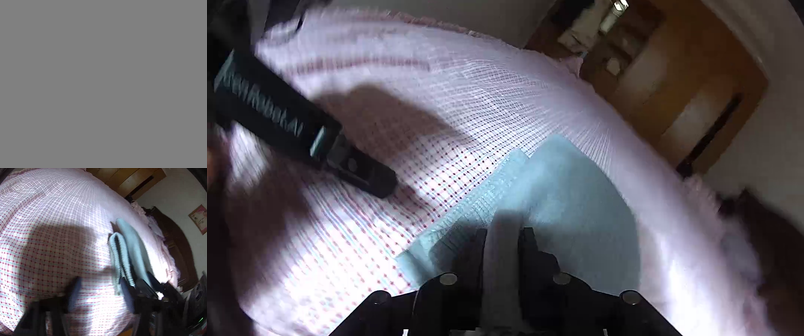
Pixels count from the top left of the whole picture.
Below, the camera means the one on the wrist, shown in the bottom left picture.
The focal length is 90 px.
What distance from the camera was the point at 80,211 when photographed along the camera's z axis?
0.626 ft

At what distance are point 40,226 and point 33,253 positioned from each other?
0.05 meters

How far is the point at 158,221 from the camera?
1536 millimetres

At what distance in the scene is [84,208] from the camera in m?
0.21

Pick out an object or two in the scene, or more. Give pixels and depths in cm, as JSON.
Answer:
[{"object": "checked bed", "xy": [47, 230], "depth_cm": 11.0}]

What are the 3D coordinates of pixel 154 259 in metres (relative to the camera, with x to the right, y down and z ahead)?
(0.325, 0.041, 0.476)

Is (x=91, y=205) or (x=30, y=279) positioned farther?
(x=91, y=205)

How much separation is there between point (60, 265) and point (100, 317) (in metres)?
0.10

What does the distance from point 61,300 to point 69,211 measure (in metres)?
0.17

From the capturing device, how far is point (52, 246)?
0.345 ft

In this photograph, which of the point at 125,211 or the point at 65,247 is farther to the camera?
the point at 125,211

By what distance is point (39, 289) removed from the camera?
0.07 metres

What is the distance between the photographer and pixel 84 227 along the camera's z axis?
17.1 cm

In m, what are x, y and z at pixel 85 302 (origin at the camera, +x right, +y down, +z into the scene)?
(-0.024, 0.070, 0.102)

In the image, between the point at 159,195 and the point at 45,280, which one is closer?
the point at 45,280

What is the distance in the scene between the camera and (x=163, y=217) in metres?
1.46

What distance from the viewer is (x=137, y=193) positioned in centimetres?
215.6

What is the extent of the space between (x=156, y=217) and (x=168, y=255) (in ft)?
3.76
